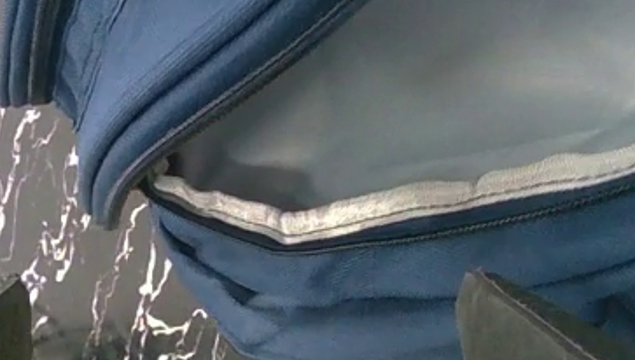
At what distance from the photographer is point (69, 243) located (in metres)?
0.518

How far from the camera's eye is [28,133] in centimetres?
57.1

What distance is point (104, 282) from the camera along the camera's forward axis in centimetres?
48.2

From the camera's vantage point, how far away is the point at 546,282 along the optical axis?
0.700ft

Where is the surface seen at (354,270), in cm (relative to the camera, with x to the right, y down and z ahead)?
(1.0, 2.7, 22.8)

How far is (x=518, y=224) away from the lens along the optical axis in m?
0.208

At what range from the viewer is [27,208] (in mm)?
570

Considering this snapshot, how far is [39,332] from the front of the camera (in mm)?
546

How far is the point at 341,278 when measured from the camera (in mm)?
230

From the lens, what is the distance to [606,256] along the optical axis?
0.666ft
